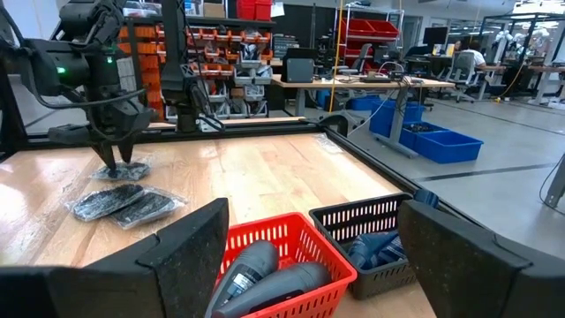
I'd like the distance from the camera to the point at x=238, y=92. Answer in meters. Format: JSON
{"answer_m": 2.346}
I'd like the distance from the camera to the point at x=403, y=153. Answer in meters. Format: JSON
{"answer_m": 3.041}
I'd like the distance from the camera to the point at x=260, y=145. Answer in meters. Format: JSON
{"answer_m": 0.696}
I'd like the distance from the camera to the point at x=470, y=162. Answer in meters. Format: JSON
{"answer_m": 2.926}
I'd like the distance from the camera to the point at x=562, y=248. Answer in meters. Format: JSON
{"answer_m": 1.727}
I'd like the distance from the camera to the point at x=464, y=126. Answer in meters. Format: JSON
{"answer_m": 4.130}
